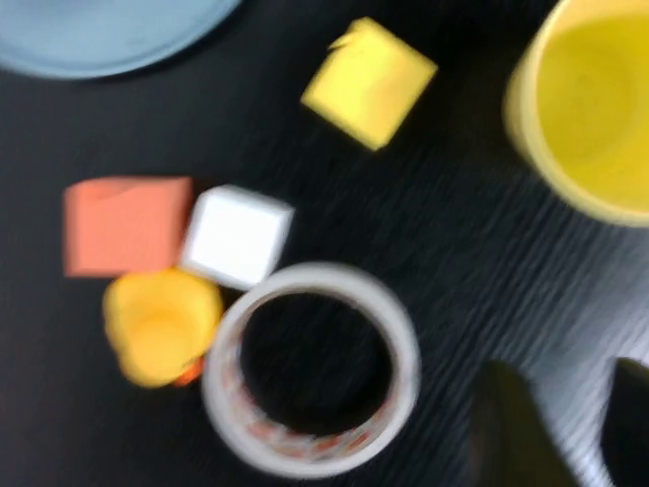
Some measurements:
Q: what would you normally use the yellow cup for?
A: holding drinks
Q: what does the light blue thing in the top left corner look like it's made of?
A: it looks like smooth plastic.
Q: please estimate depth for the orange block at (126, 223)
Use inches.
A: Around 11 inches
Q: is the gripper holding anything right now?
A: no, nothing
